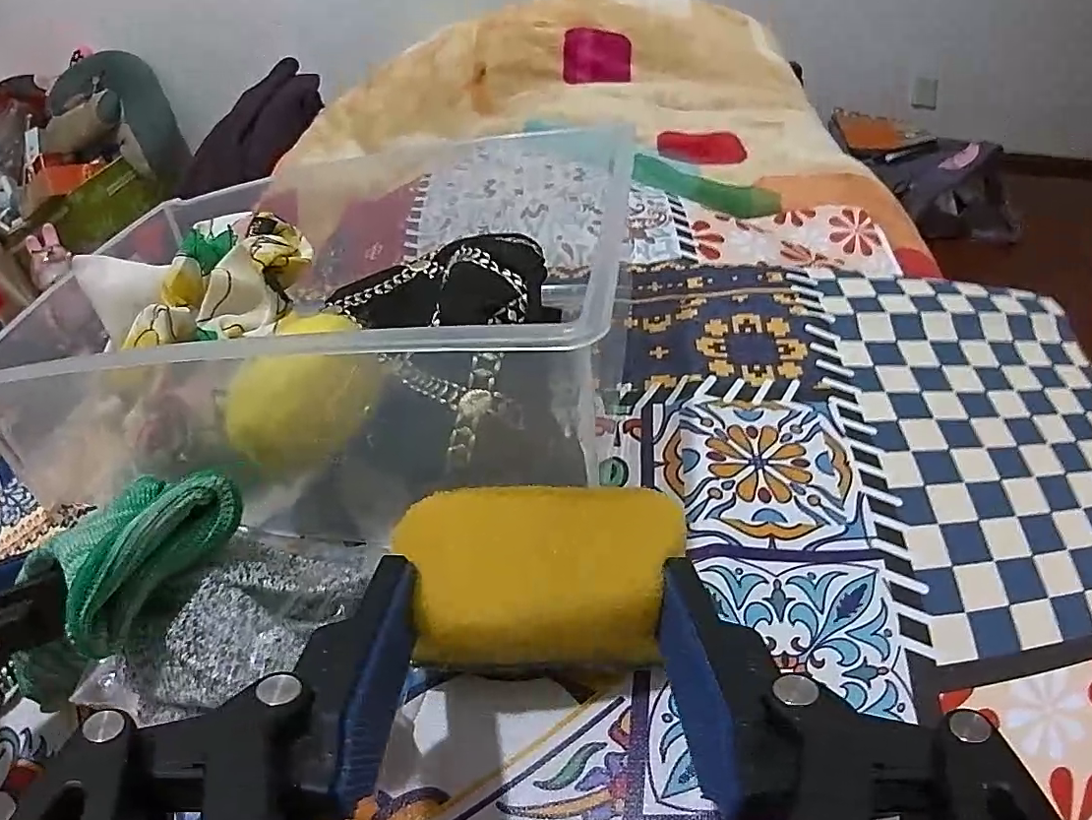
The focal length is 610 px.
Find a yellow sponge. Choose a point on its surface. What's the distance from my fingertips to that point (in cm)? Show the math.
Where the fingertips would meet: at (535, 596), depth ≈ 12.9 cm
Yellow sponge: at (523, 572), depth ≈ 11.6 cm
Ahead = object depth − fingertip depth = 11.6 − 12.9 = -1.3 cm
Right of the fingertips ≈ -0.2 cm
Down from the fingertips ≈ -0.9 cm
Total distance = √(ahead² + right² + down²) = √((-1.3)² + (-0.2)² + (-0.9)²) = 1.6 cm
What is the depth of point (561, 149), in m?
0.235
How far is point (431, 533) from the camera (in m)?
0.122
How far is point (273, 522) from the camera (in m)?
0.177
